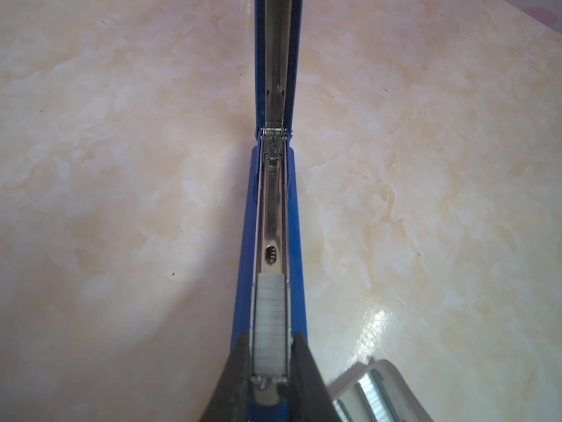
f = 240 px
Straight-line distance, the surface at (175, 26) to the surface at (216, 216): 18.6 centimetres.
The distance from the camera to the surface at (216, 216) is 16.0 centimetres.
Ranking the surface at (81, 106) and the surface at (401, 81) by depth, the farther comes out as the surface at (401, 81).
